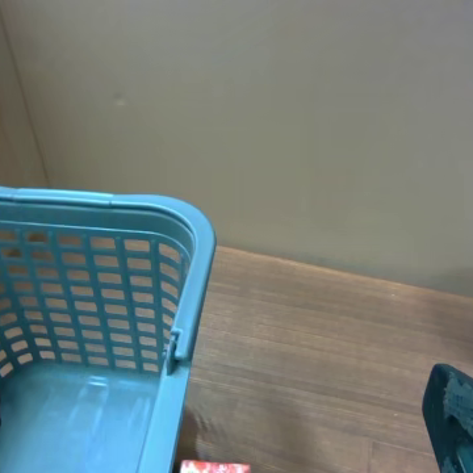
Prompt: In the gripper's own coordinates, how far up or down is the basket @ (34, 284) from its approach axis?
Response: 0.177 metres down

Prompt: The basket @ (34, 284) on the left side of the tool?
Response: yes

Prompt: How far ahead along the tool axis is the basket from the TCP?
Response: approx. 0.322 metres

